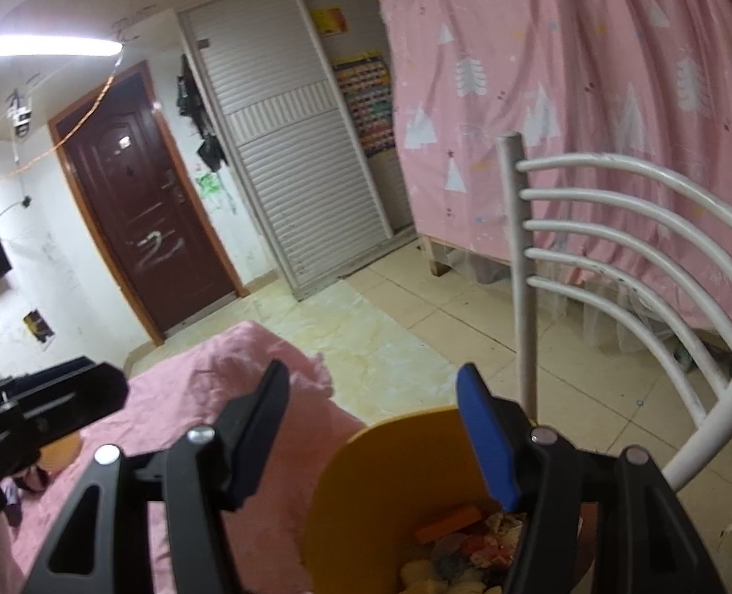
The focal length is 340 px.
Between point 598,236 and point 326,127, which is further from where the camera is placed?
point 326,127

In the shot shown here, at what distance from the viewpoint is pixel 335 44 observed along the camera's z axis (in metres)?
1.708

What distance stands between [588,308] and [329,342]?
1.165 m

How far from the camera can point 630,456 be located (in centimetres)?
6.0

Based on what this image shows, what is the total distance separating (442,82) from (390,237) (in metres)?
1.220

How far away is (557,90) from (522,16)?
0.951 ft

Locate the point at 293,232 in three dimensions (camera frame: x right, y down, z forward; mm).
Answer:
(-436, -390, 1988)

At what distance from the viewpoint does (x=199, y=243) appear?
232.8 cm

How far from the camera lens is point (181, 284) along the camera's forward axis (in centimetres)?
236.6

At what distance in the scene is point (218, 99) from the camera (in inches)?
60.12

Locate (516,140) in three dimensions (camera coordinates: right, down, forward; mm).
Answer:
(167, -173, 321)

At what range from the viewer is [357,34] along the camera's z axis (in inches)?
68.37

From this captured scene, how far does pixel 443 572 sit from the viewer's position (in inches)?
12.11

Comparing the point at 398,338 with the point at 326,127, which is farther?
the point at 326,127

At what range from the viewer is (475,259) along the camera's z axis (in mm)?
1542

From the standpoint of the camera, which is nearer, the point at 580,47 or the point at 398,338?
the point at 580,47

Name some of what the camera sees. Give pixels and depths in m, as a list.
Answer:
- round yellow plastic bucket (360, 498): 0.320 m
- wrinkled pink cloth (213, 382): 0.274 m

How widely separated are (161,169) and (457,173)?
81.12 inches
